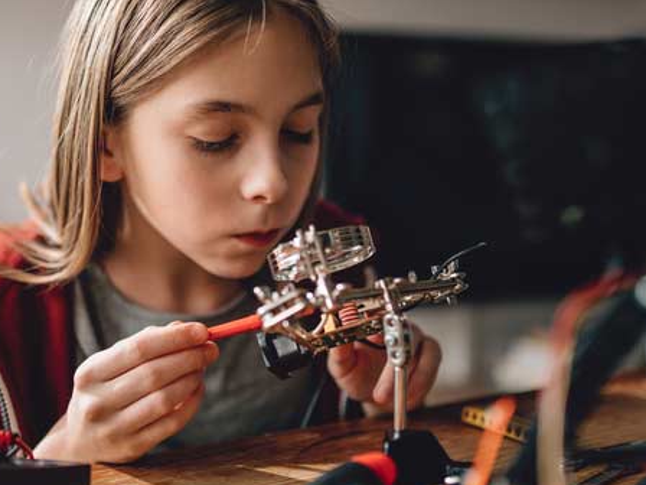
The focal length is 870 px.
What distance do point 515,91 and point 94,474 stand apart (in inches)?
53.4

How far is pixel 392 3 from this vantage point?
323cm

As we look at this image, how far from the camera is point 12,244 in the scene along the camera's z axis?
1.00m

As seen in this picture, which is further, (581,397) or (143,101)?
(143,101)

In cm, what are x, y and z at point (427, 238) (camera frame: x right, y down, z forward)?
(35, -1, 299)

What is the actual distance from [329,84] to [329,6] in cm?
9

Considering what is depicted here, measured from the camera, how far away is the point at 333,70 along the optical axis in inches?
40.4

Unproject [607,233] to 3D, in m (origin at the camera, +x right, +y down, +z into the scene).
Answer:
(0.65, -0.02, 2.03)

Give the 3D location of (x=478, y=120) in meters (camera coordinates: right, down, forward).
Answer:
(0.54, -0.42, 3.08)

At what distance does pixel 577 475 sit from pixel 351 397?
0.36 metres

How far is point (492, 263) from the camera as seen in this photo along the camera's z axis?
334 centimetres

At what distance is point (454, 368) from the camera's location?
3.39 metres

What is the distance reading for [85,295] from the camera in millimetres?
1043

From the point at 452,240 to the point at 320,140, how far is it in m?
2.04

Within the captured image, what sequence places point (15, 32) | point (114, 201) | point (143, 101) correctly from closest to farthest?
point (143, 101)
point (114, 201)
point (15, 32)

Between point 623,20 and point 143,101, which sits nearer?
point 143,101

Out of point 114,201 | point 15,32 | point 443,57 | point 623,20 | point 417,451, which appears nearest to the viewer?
point 417,451

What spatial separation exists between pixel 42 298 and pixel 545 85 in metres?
1.11

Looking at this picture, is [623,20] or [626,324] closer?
[626,324]

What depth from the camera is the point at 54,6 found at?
2678mm

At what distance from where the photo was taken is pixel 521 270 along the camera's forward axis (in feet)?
11.2

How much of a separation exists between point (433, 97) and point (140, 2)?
227 centimetres

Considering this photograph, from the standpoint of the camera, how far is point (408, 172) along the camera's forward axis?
296 cm
